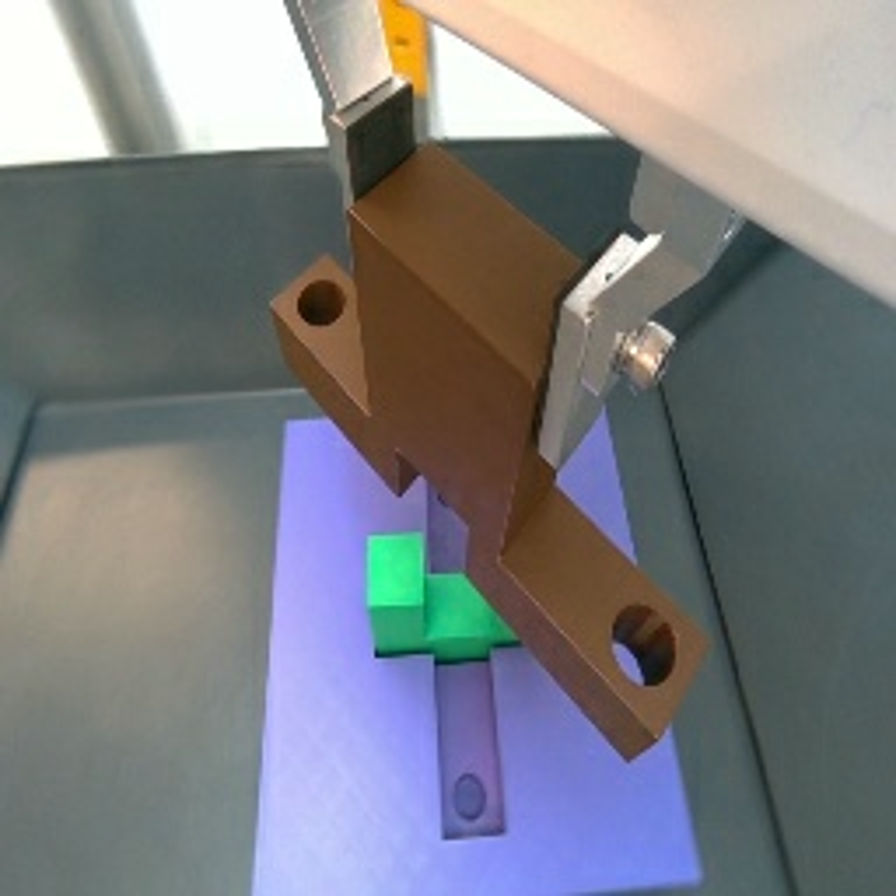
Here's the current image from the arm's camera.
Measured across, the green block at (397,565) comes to 1.1 in.
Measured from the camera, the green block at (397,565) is 11.4 in away.
